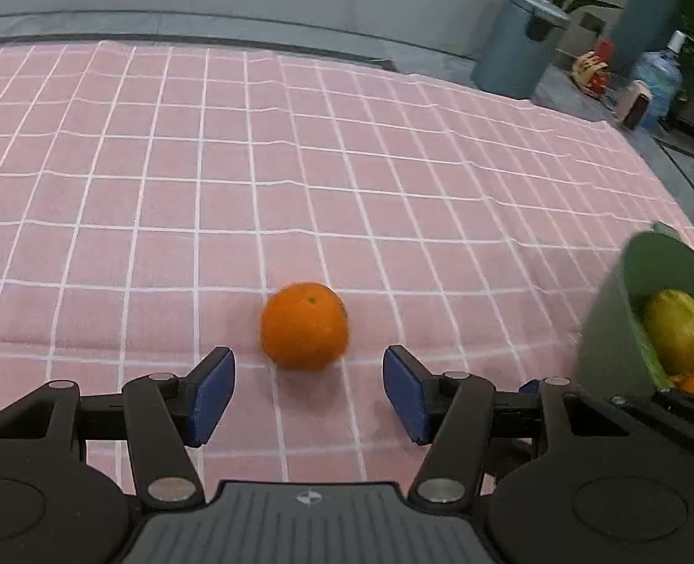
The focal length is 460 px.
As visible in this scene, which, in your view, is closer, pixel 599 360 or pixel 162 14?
pixel 599 360

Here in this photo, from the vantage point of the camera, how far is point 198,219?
11.00 inches

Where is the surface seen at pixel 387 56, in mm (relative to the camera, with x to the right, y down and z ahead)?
(156, -789, 1482)

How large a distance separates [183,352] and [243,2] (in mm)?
1515

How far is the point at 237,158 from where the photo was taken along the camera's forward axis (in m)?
0.325

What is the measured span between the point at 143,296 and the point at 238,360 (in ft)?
0.212

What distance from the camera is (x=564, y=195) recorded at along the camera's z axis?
1.415 ft

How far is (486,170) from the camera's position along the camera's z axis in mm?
411

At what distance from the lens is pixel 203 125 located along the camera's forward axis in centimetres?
33.8

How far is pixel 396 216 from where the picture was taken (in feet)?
1.097

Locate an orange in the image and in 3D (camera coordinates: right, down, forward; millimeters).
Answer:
(303, 326), at (-20, 21, 218)

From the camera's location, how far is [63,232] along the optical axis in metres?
0.242

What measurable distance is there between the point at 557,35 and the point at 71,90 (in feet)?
4.974

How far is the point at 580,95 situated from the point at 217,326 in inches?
90.45

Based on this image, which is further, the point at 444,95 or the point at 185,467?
the point at 444,95

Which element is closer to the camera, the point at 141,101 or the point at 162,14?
the point at 141,101

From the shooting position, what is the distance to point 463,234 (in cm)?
34.3

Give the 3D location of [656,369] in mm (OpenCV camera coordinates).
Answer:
(213, 64, 258)
